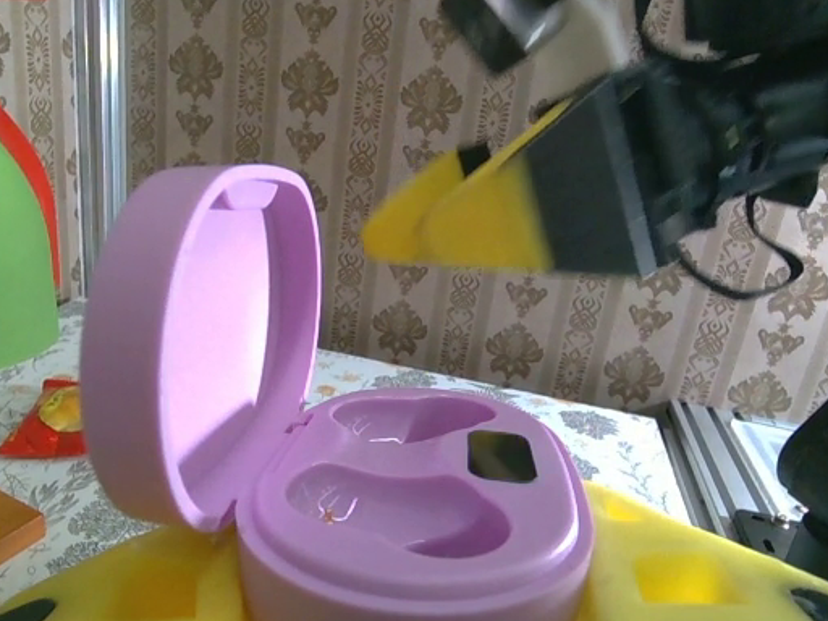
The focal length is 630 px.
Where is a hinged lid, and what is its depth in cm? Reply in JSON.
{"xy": [201, 342], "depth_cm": 8.1}
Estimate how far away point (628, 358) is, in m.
0.727
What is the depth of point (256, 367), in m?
0.100
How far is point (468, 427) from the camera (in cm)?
9.5
